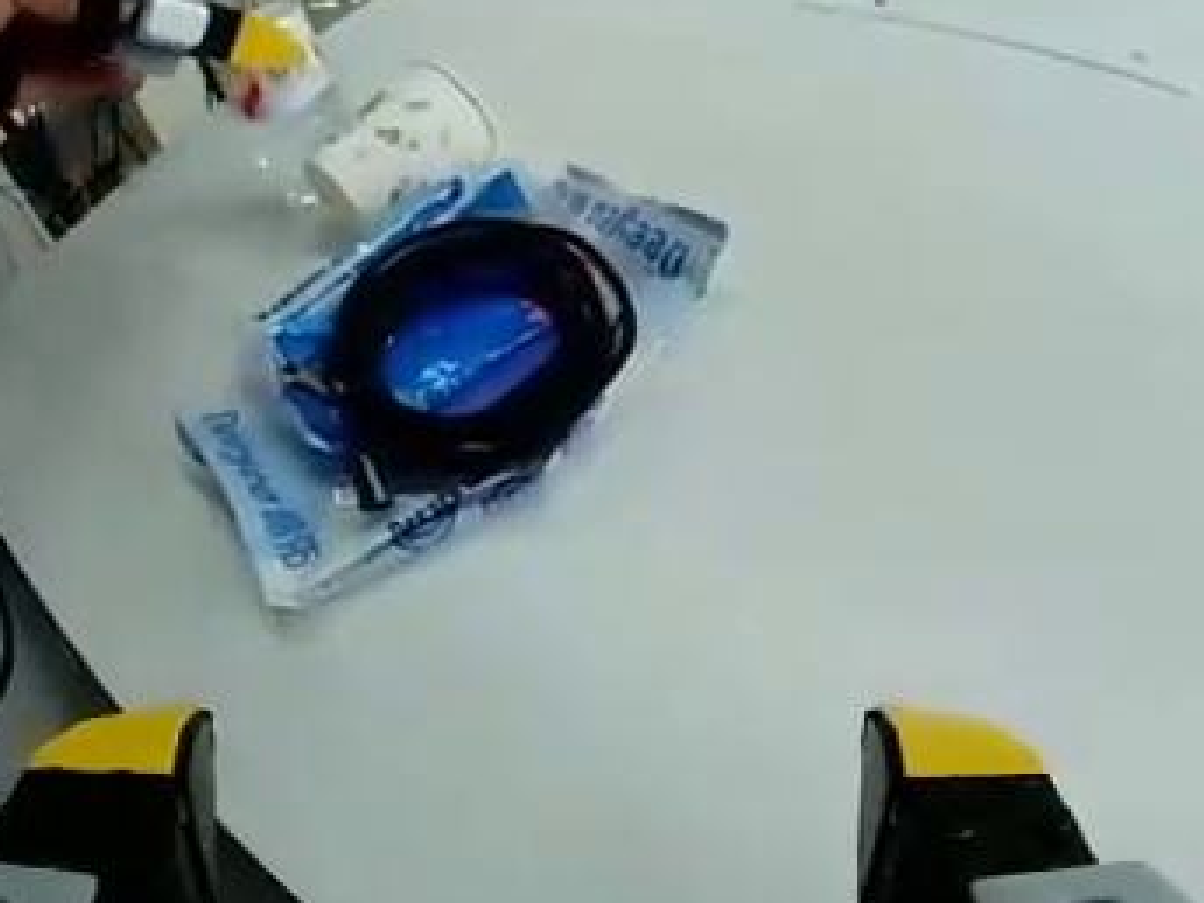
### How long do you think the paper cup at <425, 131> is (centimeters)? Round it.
Around 9 cm long.

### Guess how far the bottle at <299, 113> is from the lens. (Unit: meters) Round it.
The depth is 0.38 m.

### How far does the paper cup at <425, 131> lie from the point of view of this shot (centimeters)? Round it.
Around 34 cm.

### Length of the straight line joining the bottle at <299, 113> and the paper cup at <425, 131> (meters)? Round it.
Estimated: 0.09 m.

